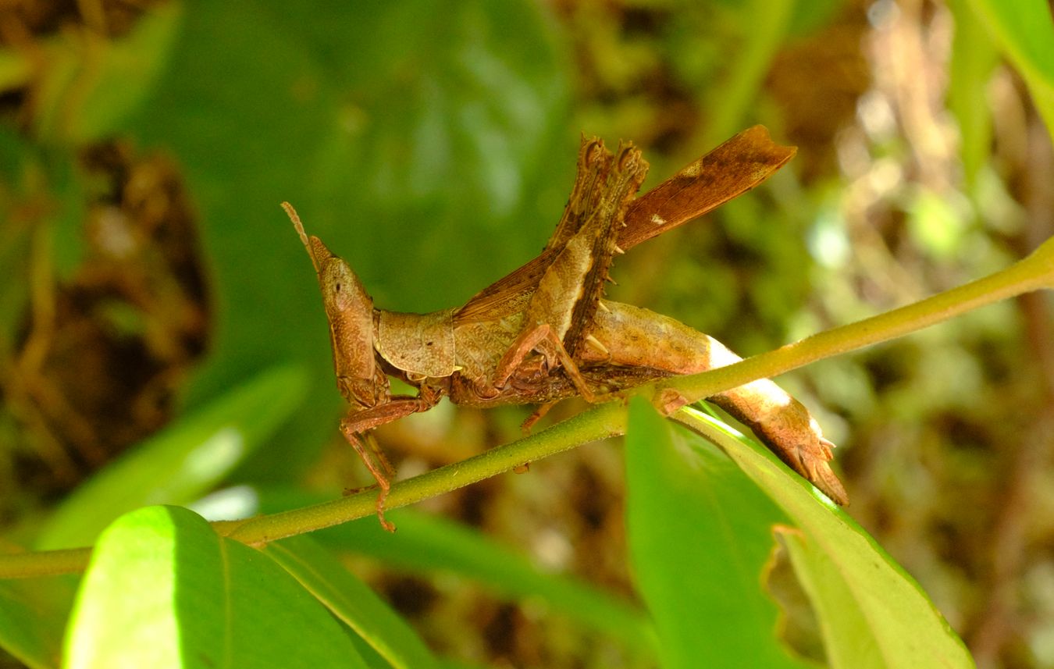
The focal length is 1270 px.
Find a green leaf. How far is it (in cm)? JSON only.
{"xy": [490, 569], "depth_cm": 12.4}
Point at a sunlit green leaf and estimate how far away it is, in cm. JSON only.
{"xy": [178, 457], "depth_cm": 12.2}
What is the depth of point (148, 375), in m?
0.156
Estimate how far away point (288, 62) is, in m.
0.139
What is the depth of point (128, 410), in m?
0.155
